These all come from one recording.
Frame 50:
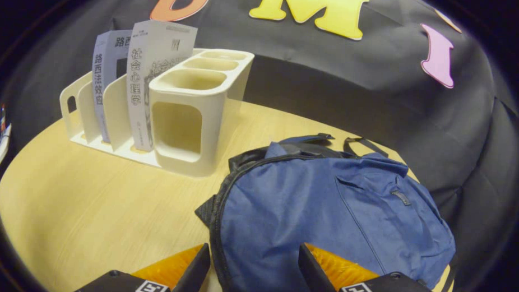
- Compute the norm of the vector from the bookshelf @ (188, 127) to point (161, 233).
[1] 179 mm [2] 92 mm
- 1
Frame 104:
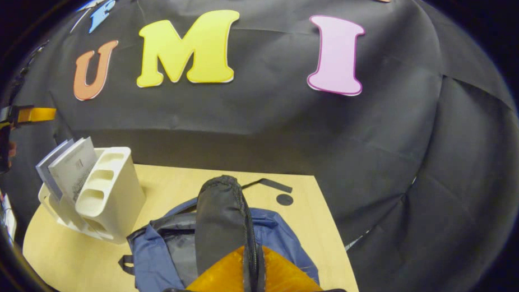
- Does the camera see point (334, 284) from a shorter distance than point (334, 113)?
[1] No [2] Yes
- 2
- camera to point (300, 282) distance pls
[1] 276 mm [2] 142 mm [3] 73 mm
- 3
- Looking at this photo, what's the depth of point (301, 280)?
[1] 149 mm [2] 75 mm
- 2
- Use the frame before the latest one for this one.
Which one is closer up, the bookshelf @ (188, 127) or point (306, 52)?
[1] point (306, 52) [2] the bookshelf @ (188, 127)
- 2
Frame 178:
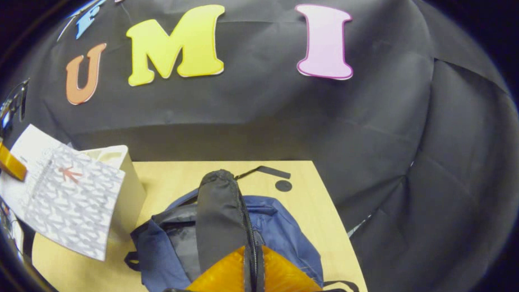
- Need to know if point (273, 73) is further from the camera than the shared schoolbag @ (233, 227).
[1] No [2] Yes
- 2
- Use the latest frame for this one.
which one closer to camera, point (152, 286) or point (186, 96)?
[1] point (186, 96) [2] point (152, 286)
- 2
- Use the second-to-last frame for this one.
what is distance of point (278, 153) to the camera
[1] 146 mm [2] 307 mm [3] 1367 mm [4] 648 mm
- 4
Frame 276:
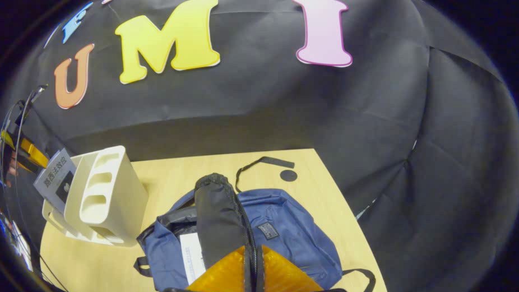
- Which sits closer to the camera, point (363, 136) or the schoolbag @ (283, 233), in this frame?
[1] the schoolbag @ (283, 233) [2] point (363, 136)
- 1
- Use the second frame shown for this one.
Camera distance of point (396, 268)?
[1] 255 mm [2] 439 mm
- 2
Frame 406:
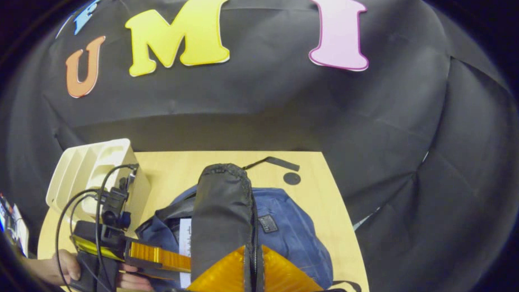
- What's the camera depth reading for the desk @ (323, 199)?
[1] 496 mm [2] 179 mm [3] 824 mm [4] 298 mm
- 1
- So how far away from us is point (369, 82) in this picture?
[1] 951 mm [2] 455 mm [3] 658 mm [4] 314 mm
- 2
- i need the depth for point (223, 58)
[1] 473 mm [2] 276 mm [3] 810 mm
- 1
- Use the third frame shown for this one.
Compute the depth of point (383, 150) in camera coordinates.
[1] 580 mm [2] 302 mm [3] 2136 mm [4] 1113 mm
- 1
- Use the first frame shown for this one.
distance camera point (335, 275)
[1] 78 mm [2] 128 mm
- 1
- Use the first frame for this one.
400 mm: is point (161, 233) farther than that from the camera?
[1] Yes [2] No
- 2
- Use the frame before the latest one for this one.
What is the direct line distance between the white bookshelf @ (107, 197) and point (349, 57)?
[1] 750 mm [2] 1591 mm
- 1
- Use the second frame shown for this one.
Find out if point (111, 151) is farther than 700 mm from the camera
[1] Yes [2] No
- 2
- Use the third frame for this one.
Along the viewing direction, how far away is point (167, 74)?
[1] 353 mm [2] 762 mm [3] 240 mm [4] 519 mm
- 4
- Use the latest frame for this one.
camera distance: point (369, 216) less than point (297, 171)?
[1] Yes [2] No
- 2
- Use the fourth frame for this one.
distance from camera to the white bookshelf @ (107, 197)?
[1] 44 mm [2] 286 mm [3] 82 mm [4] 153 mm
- 2
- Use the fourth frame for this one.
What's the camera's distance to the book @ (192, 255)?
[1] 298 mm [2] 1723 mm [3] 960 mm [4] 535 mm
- 1
